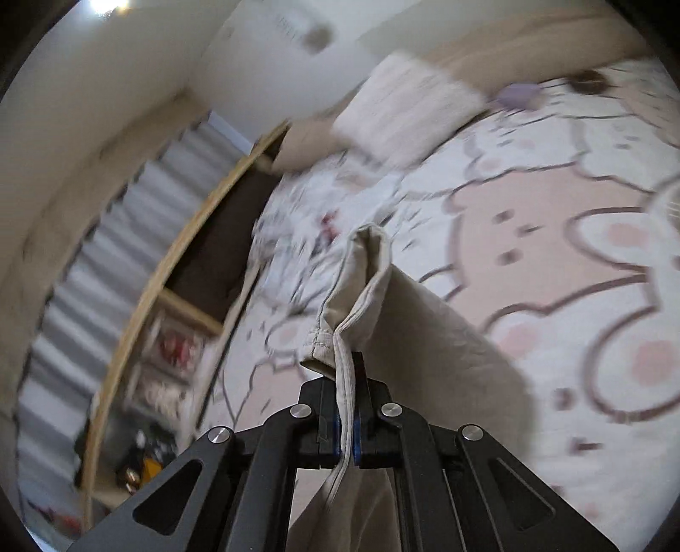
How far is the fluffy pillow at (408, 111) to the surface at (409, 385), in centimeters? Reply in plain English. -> The real-world distance between the fluffy pillow at (408, 111) and the surface at (409, 385) is approximately 71 cm.
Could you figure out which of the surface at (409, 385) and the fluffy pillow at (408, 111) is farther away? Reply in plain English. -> From the camera's viewpoint, the farther of the surface at (409, 385) and the fluffy pillow at (408, 111) is the fluffy pillow at (408, 111).
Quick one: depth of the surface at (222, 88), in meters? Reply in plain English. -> The surface at (222, 88) has a depth from the camera of 0.98 m.
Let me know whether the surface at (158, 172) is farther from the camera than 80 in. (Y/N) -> N
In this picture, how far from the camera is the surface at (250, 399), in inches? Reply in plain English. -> In camera coordinates, the surface at (250, 399) has a depth of 20 in.
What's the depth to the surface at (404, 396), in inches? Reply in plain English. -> The surface at (404, 396) has a depth from the camera of 5 in.
